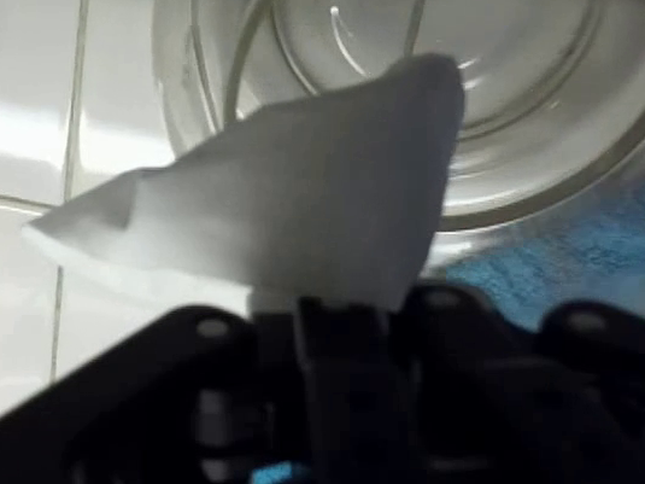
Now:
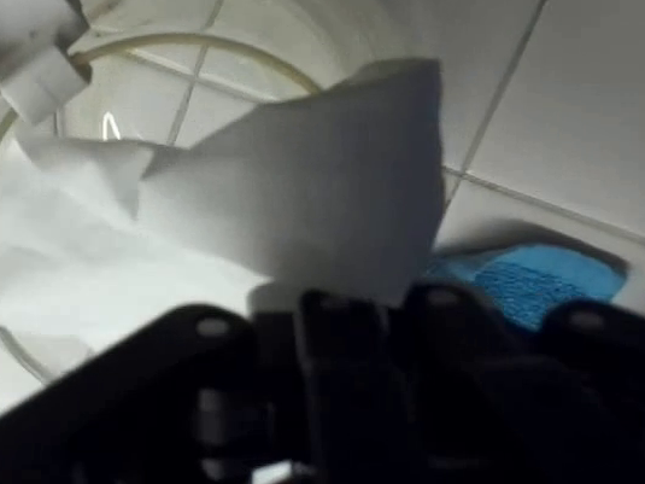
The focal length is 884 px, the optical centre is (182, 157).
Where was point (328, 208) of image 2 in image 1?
moved
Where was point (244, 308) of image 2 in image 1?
moved
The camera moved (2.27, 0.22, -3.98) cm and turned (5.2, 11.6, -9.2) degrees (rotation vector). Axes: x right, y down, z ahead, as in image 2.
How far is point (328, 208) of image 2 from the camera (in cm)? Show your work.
Same point in image 1: it moved, so can't triangulate
Depth ≈ 14.9 cm
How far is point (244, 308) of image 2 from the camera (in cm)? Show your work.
Same point in image 1: it moved, so can't triangulate
Depth ≈ 15.4 cm
